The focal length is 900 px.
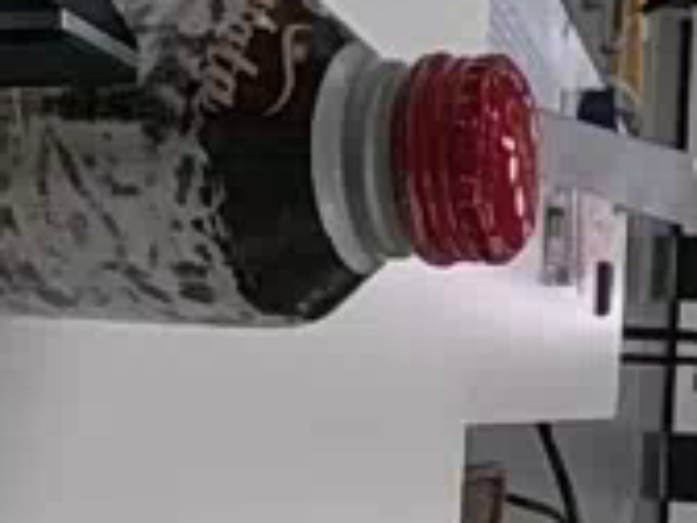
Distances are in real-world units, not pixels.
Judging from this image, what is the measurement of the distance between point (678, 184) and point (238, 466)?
0.744 m

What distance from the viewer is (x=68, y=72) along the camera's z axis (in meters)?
0.158

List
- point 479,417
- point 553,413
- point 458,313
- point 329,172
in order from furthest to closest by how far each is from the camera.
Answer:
point 553,413, point 479,417, point 458,313, point 329,172

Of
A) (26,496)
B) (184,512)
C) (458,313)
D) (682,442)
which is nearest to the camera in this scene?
(26,496)

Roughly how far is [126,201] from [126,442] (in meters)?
0.130

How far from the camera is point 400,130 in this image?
0.157 meters

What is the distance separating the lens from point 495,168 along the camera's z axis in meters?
0.157

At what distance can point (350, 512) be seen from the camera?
16.33 inches

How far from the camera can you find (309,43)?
16.4 centimetres

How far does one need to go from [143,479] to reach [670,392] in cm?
836.4

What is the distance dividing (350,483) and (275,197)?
28.1cm

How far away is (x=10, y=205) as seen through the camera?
173 mm

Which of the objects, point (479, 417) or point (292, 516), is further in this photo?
point (479, 417)

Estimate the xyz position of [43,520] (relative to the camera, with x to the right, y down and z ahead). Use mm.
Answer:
(-76, 67, 245)

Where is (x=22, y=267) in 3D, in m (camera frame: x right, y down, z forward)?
(-0.058, 0.002, 0.181)

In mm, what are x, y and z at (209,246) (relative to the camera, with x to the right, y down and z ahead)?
(-22, -2, 161)

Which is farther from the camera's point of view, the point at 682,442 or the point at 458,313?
the point at 682,442

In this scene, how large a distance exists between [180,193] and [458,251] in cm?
4.8

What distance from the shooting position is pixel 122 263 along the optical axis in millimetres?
171

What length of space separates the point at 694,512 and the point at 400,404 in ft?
26.736

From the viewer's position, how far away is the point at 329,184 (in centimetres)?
15.9

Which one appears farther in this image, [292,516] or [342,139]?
[292,516]

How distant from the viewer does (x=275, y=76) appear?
0.158 m
